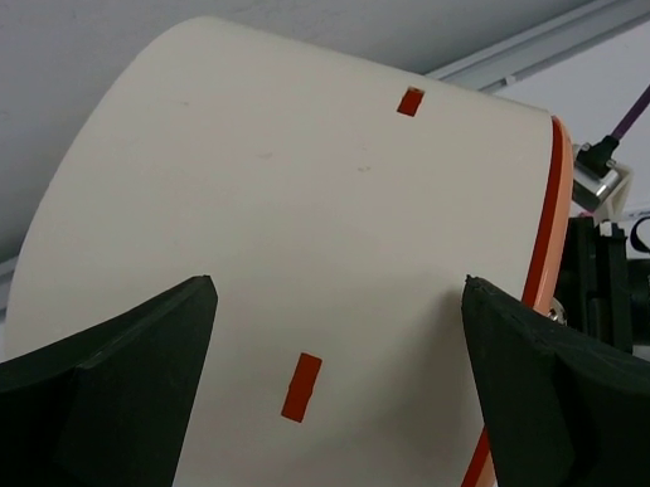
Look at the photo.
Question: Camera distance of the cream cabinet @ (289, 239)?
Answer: Somewhere near 15.8cm.

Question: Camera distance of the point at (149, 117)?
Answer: Somewhere near 17.8cm.

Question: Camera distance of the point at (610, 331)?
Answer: Somewhere near 28.5cm.

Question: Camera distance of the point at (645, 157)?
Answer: Somewhere near 44.2cm.

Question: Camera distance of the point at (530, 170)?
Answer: Somewhere near 16.3cm.

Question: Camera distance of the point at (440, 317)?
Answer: Somewhere near 14.8cm.

